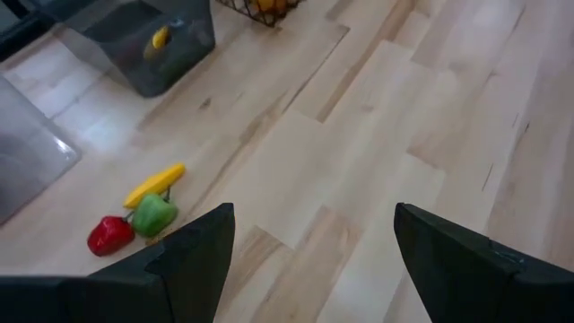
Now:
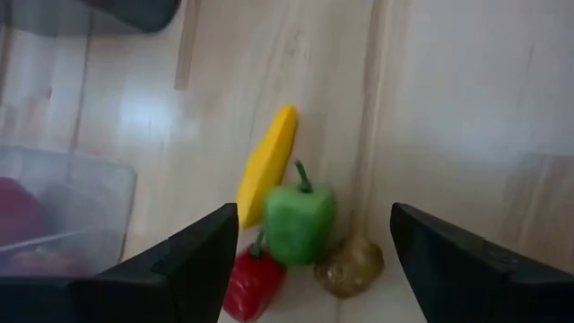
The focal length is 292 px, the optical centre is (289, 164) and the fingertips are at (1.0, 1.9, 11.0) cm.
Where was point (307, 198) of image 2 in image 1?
[164, 204]
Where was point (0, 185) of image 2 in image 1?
out of view
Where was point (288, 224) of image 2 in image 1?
[148, 210]
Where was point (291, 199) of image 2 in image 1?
[156, 200]
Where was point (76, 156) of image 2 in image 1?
[44, 130]
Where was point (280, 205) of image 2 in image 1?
[150, 200]
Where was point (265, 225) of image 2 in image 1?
[136, 209]
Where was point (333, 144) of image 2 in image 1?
[191, 190]
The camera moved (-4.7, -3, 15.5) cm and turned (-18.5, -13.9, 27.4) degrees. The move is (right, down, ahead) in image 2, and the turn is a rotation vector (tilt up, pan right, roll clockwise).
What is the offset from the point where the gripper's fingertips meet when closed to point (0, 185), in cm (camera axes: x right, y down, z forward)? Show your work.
Match in image 1: out of view, so can't triangulate
Depth ≈ 22.0 cm
Right of the camera ≈ -22.1 cm
Down from the camera ≈ 1.6 cm
From the fingertips = (right, down, depth) − fingertips = (-22.1, 1.6, 22.0) − (1.0, 1.9, 11.0) = (-23.1, -0.3, 11.0) cm
Between the fingers? no
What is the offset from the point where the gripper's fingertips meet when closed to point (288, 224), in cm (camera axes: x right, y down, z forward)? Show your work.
Match in image 1: (148, 210)
Lens distortion: small
Corrected for the turn = (148, 210) rotated by (18.5, 13.9, -27.4) degrees = (240, 157)
Parallax in y = 157 − 224 = -67 px
Pixels from centre = 157 − 164 = -7 px
Depth = (focal length × move down − pixels from centre × move ahead) / parallax = (292 × (-3) − (-7) × 15.5) / (-67) = (-876 − (-108.5)) / (-67) = -767.5 / (-67) = 11.5 cm
Right of the camera = (x − centre x) × depth / focal length = (288 − 289) × 11.5 / 292 = 0.0 cm
Down from the camera = (y − centre y) × depth / focal length = (224 − 164) × 11.5 / 292 = 2.4 cm
From the fingertips = (right, down, depth) − fingertips = (0.0, 2.4, 11.5) − (1.0, 1.9, 11.0) = (-1.0, 0.5, 0.5) cm
Between the fingers? yes
